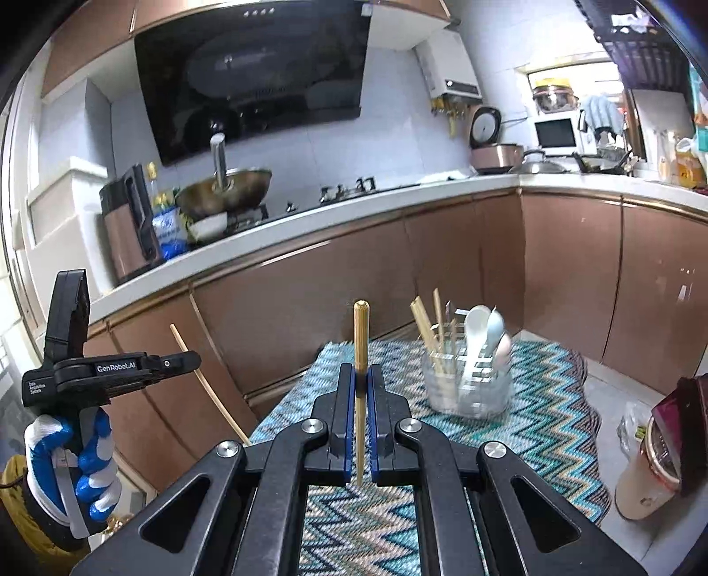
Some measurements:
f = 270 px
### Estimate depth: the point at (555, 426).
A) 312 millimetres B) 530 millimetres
A

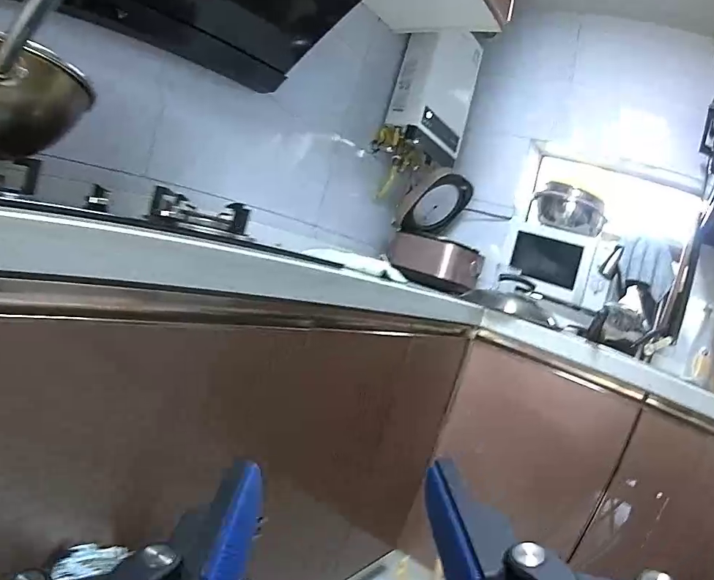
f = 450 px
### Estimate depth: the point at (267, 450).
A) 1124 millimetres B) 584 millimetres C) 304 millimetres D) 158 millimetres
B

